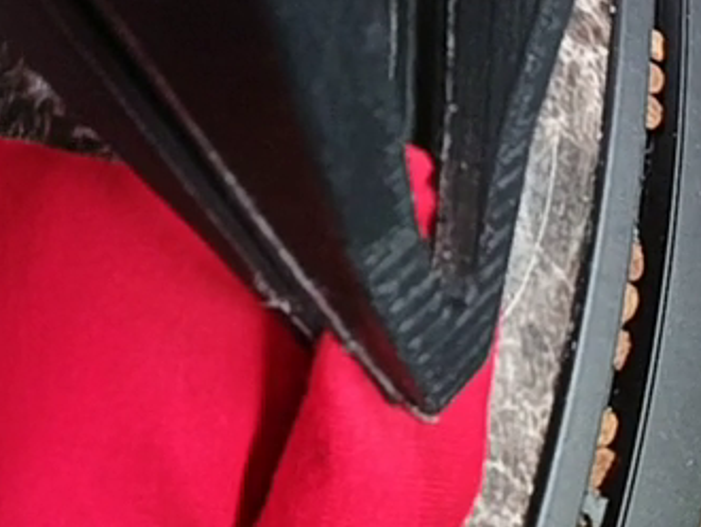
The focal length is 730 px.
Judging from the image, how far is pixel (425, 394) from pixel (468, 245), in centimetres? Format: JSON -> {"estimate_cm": 1.9}
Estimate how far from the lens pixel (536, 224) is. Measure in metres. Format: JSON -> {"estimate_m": 0.128}
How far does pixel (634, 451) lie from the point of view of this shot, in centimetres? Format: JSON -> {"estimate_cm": 12.6}
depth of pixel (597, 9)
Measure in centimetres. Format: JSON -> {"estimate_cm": 14.2}
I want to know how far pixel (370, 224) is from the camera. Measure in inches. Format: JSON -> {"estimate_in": 2.5}
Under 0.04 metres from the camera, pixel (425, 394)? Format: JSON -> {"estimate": false}
